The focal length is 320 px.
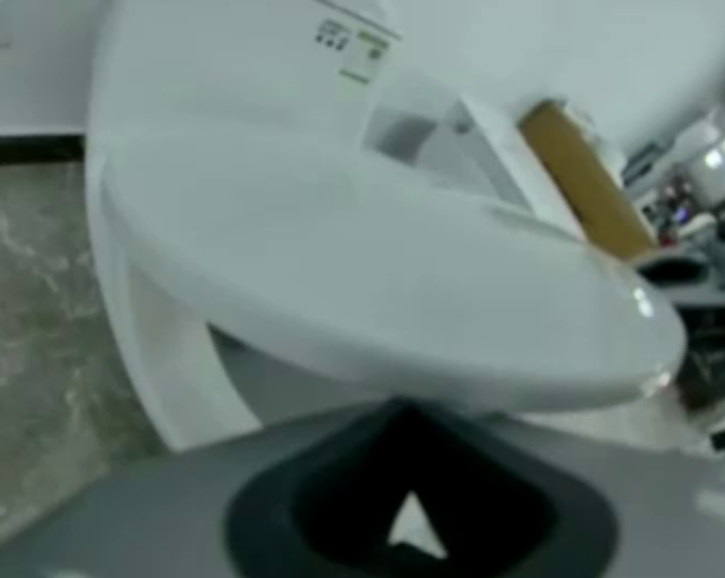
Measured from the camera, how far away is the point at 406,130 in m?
1.08

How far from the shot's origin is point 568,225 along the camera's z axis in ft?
2.79

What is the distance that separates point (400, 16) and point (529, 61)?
621 millimetres

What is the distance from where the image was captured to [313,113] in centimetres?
42.7

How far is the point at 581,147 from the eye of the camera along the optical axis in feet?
3.63

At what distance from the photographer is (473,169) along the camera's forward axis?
80.3 cm

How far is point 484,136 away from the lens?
750 millimetres

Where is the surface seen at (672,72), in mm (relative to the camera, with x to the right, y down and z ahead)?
(2074, -1421, 1294)

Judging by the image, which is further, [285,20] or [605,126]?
[605,126]

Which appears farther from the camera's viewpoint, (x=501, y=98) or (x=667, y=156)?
(x=667, y=156)

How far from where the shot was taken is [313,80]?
1.261ft

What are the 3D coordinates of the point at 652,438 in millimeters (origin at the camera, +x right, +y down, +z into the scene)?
(1881, 1093, 1612)

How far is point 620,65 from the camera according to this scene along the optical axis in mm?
1083

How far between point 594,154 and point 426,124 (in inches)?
29.33

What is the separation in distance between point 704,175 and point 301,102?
5.58 metres

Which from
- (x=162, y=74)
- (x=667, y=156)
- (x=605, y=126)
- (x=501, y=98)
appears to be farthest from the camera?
(x=667, y=156)

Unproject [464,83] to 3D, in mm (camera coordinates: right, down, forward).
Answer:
(338, -700, 928)

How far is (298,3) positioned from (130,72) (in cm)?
19.8

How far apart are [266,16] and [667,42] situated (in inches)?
82.88

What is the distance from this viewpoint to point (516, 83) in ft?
3.31

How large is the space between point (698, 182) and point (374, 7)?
5510mm

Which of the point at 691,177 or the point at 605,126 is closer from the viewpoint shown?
the point at 605,126

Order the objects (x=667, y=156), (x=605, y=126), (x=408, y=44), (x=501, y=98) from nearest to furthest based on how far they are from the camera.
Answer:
(x=408, y=44) < (x=501, y=98) < (x=605, y=126) < (x=667, y=156)
